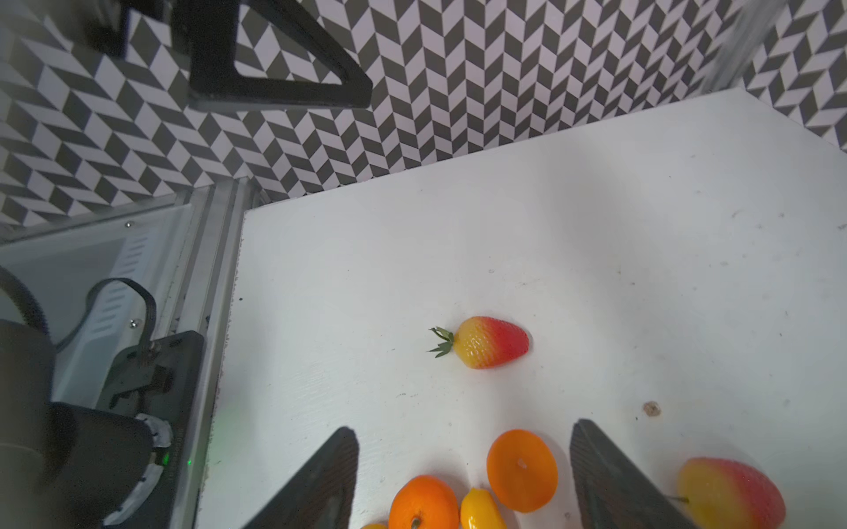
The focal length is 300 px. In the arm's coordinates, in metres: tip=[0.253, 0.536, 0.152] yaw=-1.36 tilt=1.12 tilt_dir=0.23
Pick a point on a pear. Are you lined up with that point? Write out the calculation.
Pear: at (730, 493)
Spot straight below the gripper: (444, 479)
Offset right in the image ≈ 0.166 m
Offset up in the image ≈ -0.008 m
Image right, in the arm's axes = (cos(yaw), sin(yaw)) = (cos(-1.36), sin(-1.36)) = (0.209, -0.978)
Image up, in the arm's axes = (-sin(yaw), cos(yaw)) = (0.978, 0.209)
Move = offset right * image right + offset up * image up = 0.166 * (0.209, -0.978) + (-0.008) * (0.978, 0.209) = (0.027, -0.164) m
Goal = tip + move = (0.253, 0.536) + (0.027, -0.164) = (0.280, 0.372) m
Distance to move = sqrt(0.027^2 + (-0.164)^2) = 0.166 m
Lined up (within 0.02 m)? 0.166 >= 0.02, so no
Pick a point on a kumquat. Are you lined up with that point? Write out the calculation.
Kumquat: at (480, 512)
Spot straight below the gripper: (444, 479)
Offset right in the image ≈ 0.021 m
Offset up in the image ≈ -0.016 m
Image right, in the arm's axes = (cos(yaw), sin(yaw)) = (cos(-1.36), sin(-1.36)) = (0.209, -0.978)
Image up, in the arm's axes = (-sin(yaw), cos(yaw)) = (0.978, 0.209)
Move = offset right * image right + offset up * image up = 0.021 * (0.209, -0.978) + (-0.016) * (0.978, 0.209) = (-0.011, -0.024) m
Goal = tip + move = (0.253, 0.536) + (-0.011, -0.024) = (0.242, 0.512) m
Distance to move = sqrt((-0.011)^2 + (-0.024)^2) = 0.026 m
Lined up (within 0.02 m)? 0.026 >= 0.02, so no
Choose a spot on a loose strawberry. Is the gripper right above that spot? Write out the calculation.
Loose strawberry: at (489, 342)
Spot straight below the gripper: (444, 479)
Offset right in the image ≈ 0.037 m
Offset up in the image ≈ 0.084 m
Image right, in the arm's axes = (cos(yaw), sin(yaw)) = (cos(-1.36), sin(-1.36)) = (0.209, -0.978)
Image up, in the arm's axes = (-sin(yaw), cos(yaw)) = (0.978, 0.209)
Move = offset right * image right + offset up * image up = 0.037 * (0.209, -0.978) + 0.084 * (0.978, 0.209) = (0.090, -0.019) m
Goal = tip + move = (0.253, 0.536) + (0.090, -0.019) = (0.343, 0.517) m
Distance to move = sqrt(0.090^2 + (-0.019)^2) = 0.092 m
Lined up (within 0.02 m)? 0.092 >= 0.02, so no
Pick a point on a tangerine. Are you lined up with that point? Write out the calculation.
Tangerine: at (522, 470)
Spot straight below the gripper: (444, 479)
Offset right in the image ≈ 0.050 m
Offset up in the image ≈ 0.005 m
Image right, in the arm's axes = (cos(yaw), sin(yaw)) = (cos(-1.36), sin(-1.36)) = (0.209, -0.978)
Image up, in the arm's axes = (-sin(yaw), cos(yaw)) = (0.978, 0.209)
Move = offset right * image right + offset up * image up = 0.050 * (0.209, -0.978) + 0.005 * (0.978, 0.209) = (0.015, -0.048) m
Goal = tip + move = (0.253, 0.536) + (0.015, -0.048) = (0.268, 0.488) m
Distance to move = sqrt(0.015^2 + (-0.048)^2) = 0.050 m
Lined up (within 0.02 m)? 0.050 >= 0.02, so no
